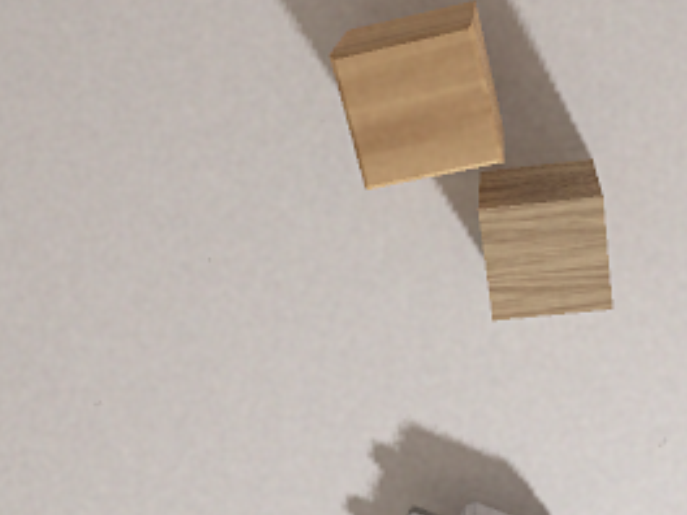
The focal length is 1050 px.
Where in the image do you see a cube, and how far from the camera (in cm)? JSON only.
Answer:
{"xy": [420, 97], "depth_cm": 26.3}

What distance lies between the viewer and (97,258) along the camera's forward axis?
33.4cm

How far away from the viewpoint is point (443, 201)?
311 mm

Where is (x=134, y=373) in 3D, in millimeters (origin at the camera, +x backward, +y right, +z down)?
(-348, -68, 37)

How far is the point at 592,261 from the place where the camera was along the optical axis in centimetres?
27.7

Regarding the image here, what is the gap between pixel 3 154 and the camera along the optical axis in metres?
0.33

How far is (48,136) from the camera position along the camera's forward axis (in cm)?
32.1

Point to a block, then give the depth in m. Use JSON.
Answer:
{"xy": [545, 240], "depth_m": 0.277}

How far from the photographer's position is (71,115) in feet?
1.04

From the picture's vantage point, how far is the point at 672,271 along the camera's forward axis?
0.31m

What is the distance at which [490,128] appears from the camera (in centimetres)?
26.3
